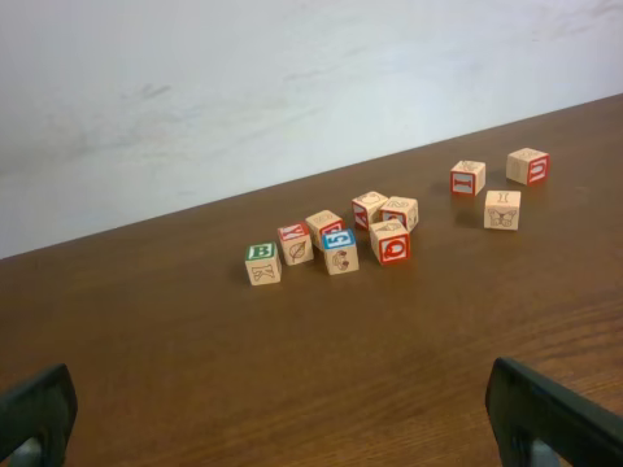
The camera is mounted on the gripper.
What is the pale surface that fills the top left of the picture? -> A wall
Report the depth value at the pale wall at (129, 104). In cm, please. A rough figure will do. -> 52
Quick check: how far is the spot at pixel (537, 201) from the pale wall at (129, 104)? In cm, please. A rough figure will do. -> 50
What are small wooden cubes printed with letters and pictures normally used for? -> Children's play and learning letters
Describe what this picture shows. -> Several wooden alphabet blocks are scattered on a brown wooden surface in front of a pale wall, with two dark gripper fingers at the lower corners.
